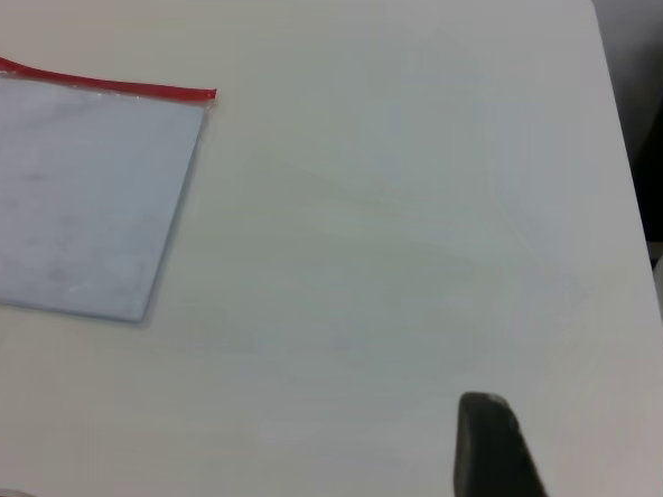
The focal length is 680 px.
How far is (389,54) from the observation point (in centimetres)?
67.5

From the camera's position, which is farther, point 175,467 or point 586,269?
point 586,269

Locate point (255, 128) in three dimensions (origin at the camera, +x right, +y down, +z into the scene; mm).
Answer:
(-68, -108, 609)

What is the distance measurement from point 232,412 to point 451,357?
165 mm

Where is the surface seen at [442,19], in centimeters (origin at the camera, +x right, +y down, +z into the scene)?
(11.4, -23.6, 70.9)

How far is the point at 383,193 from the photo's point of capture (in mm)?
583

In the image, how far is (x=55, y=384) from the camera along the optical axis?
0.470 meters

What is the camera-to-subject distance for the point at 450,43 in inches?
27.20

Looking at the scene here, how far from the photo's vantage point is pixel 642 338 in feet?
1.739

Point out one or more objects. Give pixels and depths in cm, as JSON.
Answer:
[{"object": "bag", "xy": [72, 193], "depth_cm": 55.3}]

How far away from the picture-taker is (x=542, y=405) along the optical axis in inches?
19.43

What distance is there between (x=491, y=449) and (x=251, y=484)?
1.227 ft

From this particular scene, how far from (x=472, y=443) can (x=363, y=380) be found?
39.2 centimetres

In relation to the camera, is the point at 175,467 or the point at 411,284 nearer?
the point at 175,467

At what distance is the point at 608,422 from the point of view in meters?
0.492

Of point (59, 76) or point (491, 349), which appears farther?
point (59, 76)

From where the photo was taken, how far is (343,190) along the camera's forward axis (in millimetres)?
581

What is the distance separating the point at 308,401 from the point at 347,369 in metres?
0.037
